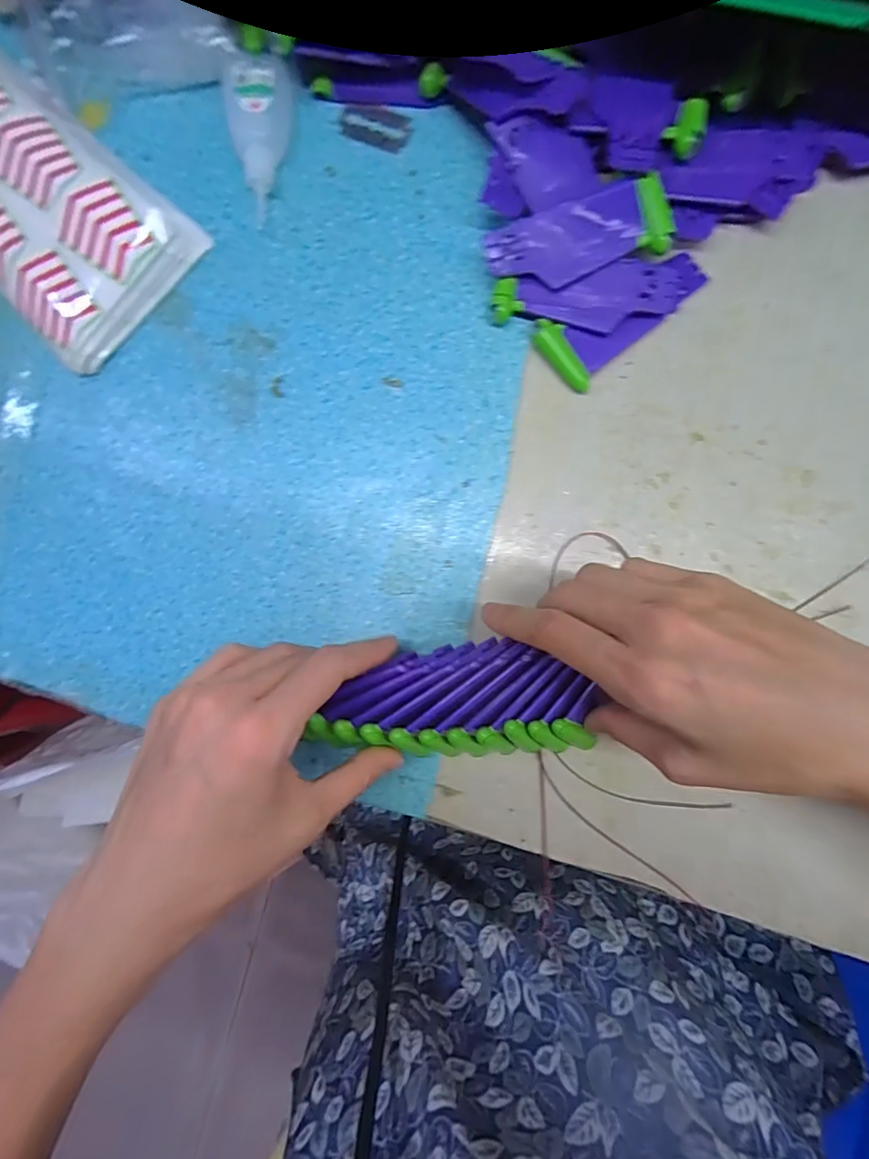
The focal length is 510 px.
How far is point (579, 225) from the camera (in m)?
0.26
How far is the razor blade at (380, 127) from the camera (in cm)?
29.0
